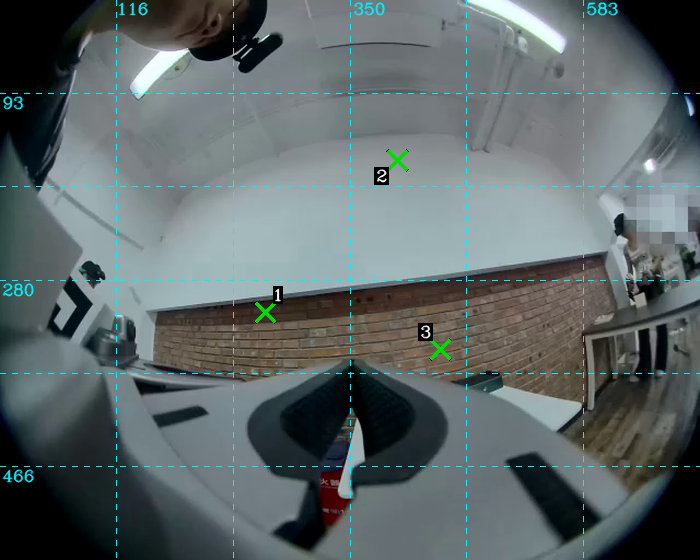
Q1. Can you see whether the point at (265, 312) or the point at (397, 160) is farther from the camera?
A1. The point at (397, 160)

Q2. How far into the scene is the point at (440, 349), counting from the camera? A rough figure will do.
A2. Approx. 86 cm

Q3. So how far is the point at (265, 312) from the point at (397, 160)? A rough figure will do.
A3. Approx. 170 cm

